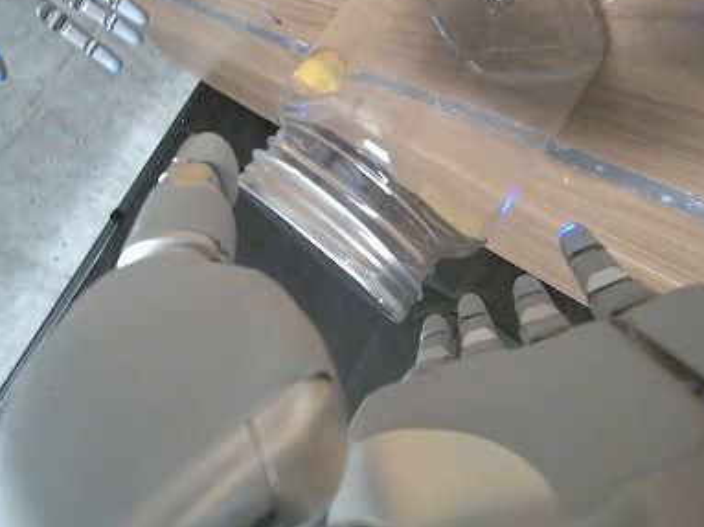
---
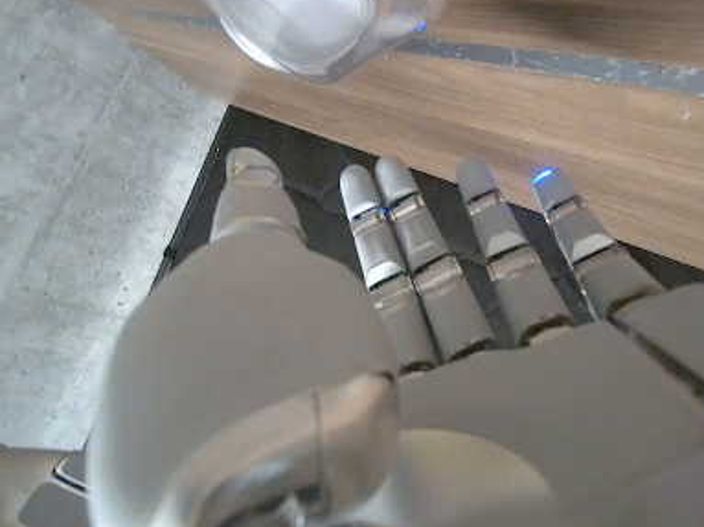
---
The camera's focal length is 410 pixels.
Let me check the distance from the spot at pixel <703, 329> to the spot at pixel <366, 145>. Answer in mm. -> 528 mm.
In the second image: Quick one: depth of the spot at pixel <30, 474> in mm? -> 243 mm.
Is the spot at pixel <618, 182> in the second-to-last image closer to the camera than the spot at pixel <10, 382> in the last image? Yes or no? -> Yes.
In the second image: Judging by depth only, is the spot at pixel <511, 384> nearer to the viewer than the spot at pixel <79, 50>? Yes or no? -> Yes.
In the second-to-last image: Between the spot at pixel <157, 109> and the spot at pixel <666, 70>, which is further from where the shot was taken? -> The spot at pixel <157, 109>.
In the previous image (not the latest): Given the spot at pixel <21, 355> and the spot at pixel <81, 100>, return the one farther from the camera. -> The spot at pixel <21, 355>.
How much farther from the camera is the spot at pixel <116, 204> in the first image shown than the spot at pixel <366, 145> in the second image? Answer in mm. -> 370 mm.
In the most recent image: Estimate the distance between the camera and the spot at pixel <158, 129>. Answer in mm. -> 843 mm.
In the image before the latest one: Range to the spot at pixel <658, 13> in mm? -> 147 mm.
